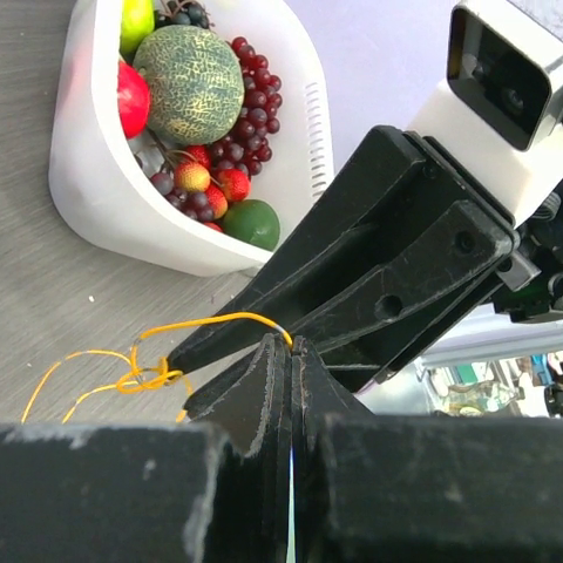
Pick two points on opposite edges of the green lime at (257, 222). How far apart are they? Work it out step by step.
True size ≈ 5.9 cm
Edge pixels: (228, 212), (279, 230)
Apparent size = sqrt((279 - 228)^2 + (230 - 212)^2) = 54 px
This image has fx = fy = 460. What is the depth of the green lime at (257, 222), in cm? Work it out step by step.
Distance from the camera = focal length * true size / apparent size = 460 * 5.9 / 54 = 50.3 cm
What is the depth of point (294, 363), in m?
0.11
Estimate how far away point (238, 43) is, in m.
0.55
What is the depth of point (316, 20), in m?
0.76
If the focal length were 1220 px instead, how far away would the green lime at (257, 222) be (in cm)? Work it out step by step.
Distance from the camera = focal length * true size / apparent size = 1220 * 5.9 / 54 = 133.3 cm
